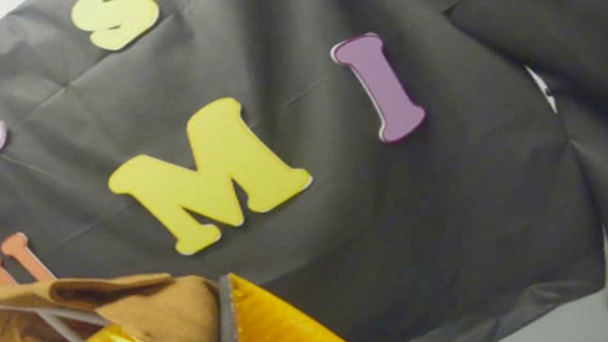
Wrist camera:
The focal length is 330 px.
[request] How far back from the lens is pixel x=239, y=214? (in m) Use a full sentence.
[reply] The z-distance from the camera to pixel x=239, y=214 is 0.686 metres.
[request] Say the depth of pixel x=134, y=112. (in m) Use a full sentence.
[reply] Pixel x=134, y=112 has a depth from the camera of 0.595 metres.
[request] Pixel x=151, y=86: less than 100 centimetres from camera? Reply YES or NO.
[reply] YES.
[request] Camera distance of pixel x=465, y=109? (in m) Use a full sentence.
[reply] Seen from the camera, pixel x=465, y=109 lies at a depth of 0.700 metres.
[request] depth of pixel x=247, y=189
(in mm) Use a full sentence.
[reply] From where the picture was taken, pixel x=247, y=189 is about 673 millimetres away.
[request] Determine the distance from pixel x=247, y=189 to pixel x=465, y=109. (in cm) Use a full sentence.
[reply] The real-world distance between pixel x=247, y=189 and pixel x=465, y=109 is approximately 57.8 centimetres.
